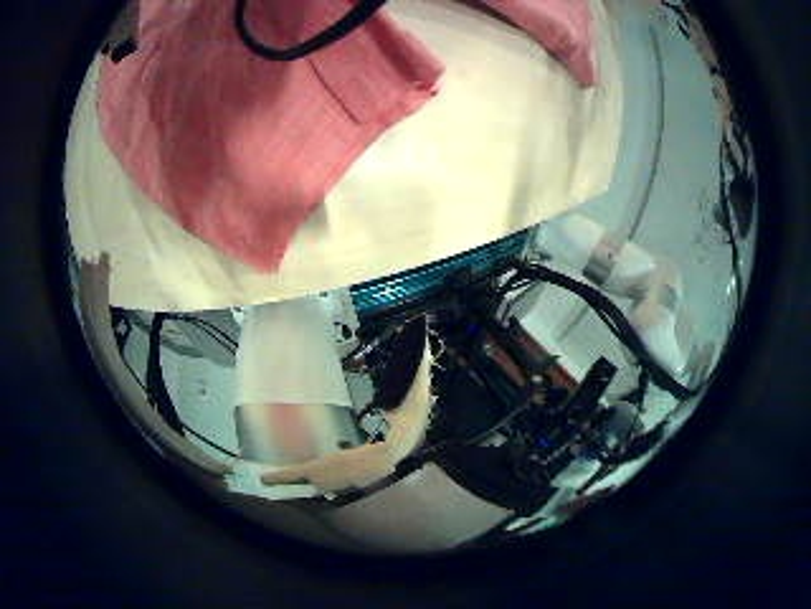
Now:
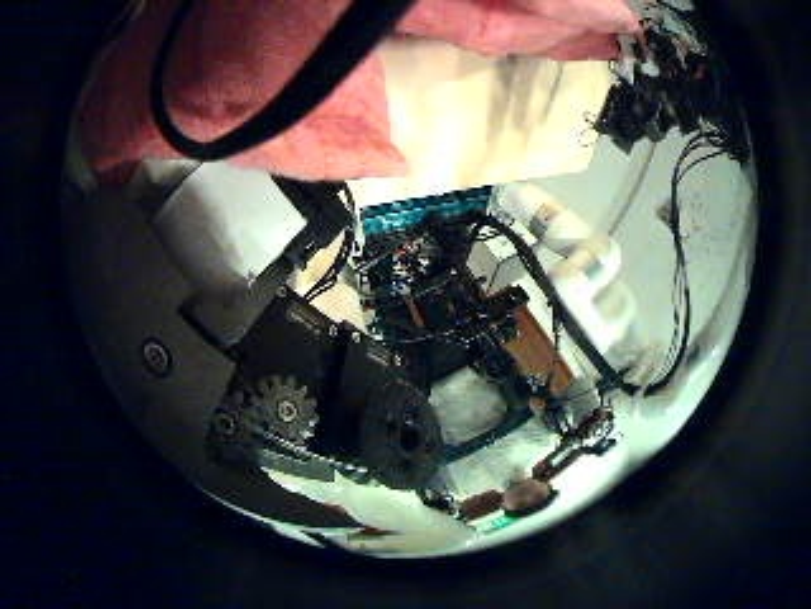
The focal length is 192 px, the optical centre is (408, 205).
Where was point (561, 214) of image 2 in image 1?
[623, 248]
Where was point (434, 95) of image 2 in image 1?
[489, 64]
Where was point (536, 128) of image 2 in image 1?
[583, 139]
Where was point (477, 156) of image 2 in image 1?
[535, 178]
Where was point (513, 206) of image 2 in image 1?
[561, 246]
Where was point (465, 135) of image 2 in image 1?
[525, 144]
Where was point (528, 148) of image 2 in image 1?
[577, 166]
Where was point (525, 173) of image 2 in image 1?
[571, 200]
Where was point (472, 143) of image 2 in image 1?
[532, 157]
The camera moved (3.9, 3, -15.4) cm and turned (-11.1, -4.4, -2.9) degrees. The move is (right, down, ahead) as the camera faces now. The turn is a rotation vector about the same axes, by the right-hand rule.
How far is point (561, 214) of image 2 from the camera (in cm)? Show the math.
In image 1: (623, 248)
Lens distortion: too large to triangulate
Depth ~ 32.5 cm
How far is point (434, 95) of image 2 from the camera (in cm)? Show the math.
In image 1: (489, 64)
Lens distortion: too large to triangulate
Depth ~ 24.4 cm
